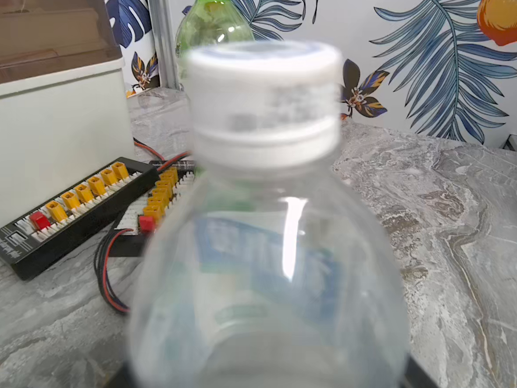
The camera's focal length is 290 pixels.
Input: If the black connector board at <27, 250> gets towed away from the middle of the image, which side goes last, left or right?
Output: right
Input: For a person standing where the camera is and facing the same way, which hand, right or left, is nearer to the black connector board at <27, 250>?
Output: left
